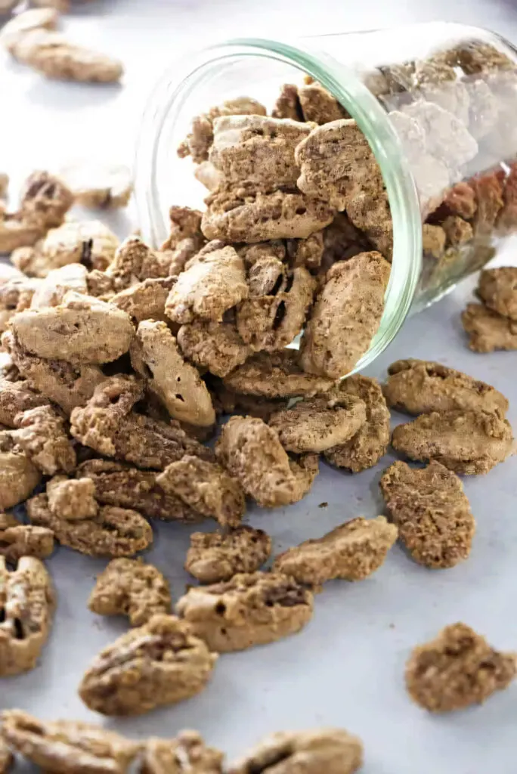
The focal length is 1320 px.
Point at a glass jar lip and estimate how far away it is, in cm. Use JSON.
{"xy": [364, 122], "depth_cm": 31.6}
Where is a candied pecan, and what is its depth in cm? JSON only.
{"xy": [131, 428], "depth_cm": 33.2}
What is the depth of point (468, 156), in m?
0.35
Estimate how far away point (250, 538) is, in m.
0.32
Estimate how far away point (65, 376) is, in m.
0.34
